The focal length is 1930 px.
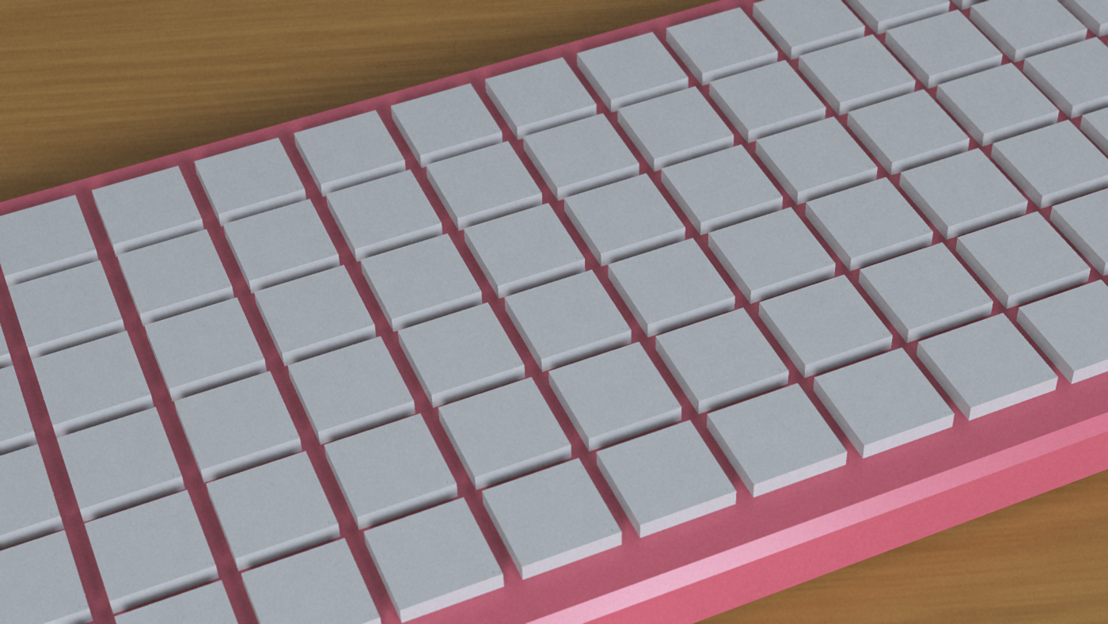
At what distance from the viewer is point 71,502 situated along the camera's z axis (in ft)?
0.978

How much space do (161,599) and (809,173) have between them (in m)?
0.137

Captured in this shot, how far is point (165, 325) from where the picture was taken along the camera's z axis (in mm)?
321

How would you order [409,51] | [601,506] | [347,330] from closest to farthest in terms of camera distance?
[601,506] → [347,330] → [409,51]

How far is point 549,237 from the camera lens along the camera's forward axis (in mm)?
334

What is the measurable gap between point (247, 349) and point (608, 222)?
6.6 cm

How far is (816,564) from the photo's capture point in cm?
29.6

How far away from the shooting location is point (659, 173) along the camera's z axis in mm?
350

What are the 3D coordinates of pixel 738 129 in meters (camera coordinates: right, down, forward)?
(0.034, -0.034, 0.357)

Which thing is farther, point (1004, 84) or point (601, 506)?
point (1004, 84)

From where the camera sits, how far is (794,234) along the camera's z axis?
0.332 metres

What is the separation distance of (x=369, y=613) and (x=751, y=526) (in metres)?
0.059

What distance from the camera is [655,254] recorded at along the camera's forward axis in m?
0.330

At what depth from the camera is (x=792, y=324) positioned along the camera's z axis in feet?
1.039

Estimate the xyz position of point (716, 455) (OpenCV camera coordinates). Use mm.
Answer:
(25, 22, 301)

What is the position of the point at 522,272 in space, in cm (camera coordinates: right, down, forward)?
(-0.5, -0.7, 32.8)

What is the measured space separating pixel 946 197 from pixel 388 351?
101 mm

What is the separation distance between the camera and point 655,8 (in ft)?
1.346

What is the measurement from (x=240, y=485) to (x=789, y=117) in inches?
4.95

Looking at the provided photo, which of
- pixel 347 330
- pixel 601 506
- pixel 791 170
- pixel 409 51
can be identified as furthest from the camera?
pixel 409 51

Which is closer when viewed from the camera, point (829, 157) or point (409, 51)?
point (829, 157)

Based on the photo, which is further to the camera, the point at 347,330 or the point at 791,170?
the point at 791,170

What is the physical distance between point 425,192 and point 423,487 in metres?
0.073
